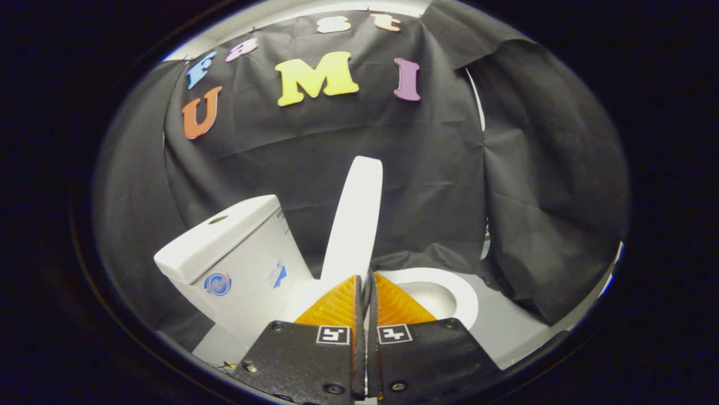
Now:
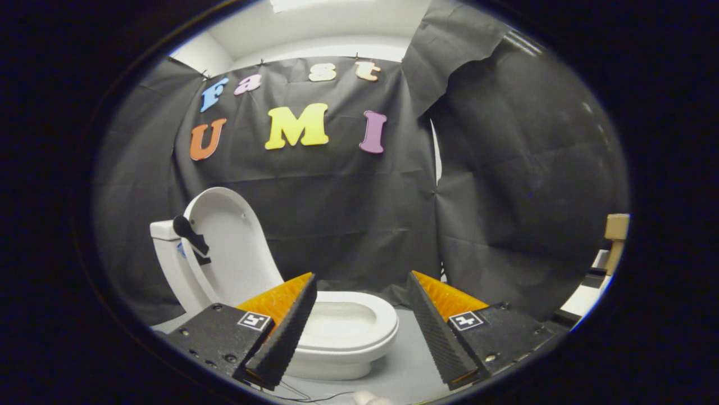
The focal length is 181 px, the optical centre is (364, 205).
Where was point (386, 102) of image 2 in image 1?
[414, 51]
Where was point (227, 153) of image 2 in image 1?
[230, 120]
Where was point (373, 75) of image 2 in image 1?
[394, 26]
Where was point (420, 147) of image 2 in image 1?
[461, 96]
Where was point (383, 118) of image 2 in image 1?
[416, 66]
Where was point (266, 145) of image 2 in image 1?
[279, 102]
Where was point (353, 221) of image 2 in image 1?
[395, 177]
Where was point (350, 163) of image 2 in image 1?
[385, 112]
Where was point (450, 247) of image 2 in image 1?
[499, 205]
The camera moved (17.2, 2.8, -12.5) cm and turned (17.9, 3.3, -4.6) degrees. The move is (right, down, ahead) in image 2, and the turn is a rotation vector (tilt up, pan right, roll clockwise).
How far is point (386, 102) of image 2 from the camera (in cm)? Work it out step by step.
In image 1: (414, 51)
Lens distortion: too large to triangulate
Depth ≈ 102.4 cm
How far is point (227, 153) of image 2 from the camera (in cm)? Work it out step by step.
In image 1: (230, 120)
Lens distortion: too large to triangulate
Depth ≈ 87.5 cm
